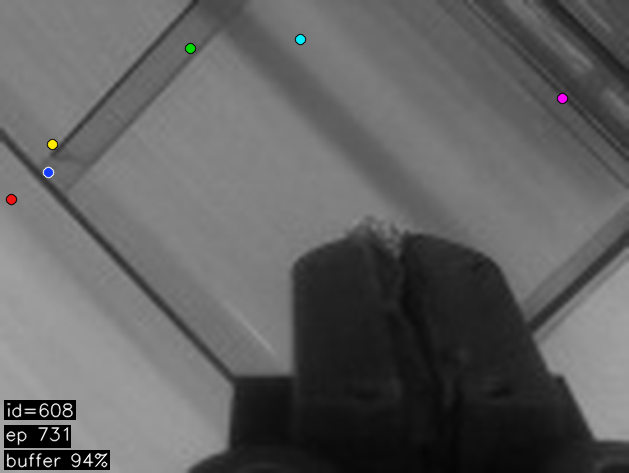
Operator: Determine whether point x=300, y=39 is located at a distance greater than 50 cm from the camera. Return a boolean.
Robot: false
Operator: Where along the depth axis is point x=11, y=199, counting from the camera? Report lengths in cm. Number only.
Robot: 24.7
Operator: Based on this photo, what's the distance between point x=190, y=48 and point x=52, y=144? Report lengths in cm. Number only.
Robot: 4.2
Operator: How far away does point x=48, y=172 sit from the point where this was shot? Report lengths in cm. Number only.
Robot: 24.6
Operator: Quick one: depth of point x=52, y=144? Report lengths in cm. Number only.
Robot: 24.6
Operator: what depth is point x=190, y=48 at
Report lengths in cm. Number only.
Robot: 24.4
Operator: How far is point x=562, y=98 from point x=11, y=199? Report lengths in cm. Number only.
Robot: 13.6
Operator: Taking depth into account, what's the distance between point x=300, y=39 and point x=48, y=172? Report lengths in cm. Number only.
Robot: 7.0
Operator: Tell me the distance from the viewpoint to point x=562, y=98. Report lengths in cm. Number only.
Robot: 23.6
